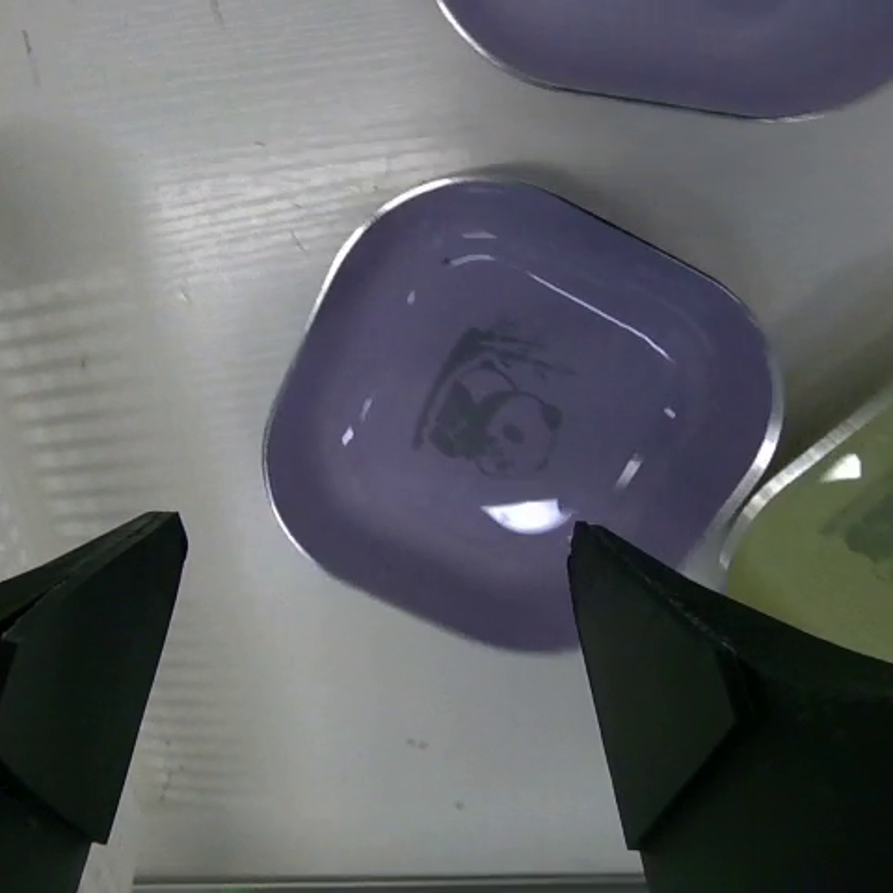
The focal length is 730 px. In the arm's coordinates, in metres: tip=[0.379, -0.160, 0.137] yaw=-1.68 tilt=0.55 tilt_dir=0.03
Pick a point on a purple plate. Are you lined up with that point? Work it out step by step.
Purple plate: at (514, 373)
Spot straight below the gripper: (414, 390)
Error right in the picture ≈ 0.034 m
Error up in the picture ≈ 0.008 m
Picture right, in the arm's axes = (cos(yaw), sin(yaw)) = (cos(-1.68), sin(-1.68)) = (-0.109, -0.994)
Picture up, in the arm's axes = (-sin(yaw), cos(yaw)) = (0.994, -0.109)
Move = error right × picture right + error up × picture up = 0.034 × (-0.109, -0.994) + 0.008 × (0.994, -0.109) = (0.004, -0.035) m
Target = tip + move = (0.379, -0.160) + (0.004, -0.035) = (0.383, -0.195) m
Distance to move = √(0.004² + (-0.035)²) = 0.035 m
Lined up (within 0.02 m)? 0.035 ≥ 0.02, so no
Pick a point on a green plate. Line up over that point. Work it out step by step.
Green plate: at (866, 547)
Spot straight below the gripper: (414, 390)
Error right in the picture ≈ 0.166 m
Error up in the picture ≈ -0.053 m
Picture right, in the arm's axes = (cos(yaw), sin(yaw)) = (cos(-1.68), sin(-1.68)) = (-0.109, -0.994)
Picture up, in the arm's axes = (-sin(yaw), cos(yaw)) = (0.994, -0.109)
Move = error right × picture right + error up × picture up = 0.166 × (-0.109, -0.994) + (-0.053) × (0.994, -0.109) = (-0.071, -0.159) m
Target = tip + move = (0.379, -0.160) + (-0.071, -0.159) = (0.308, -0.319) m
Distance to move = √((-0.071)² + (-0.159)²) = 0.174 m
Lined up before moving (within 0.02 m)? 0.174 ≥ 0.02, so no
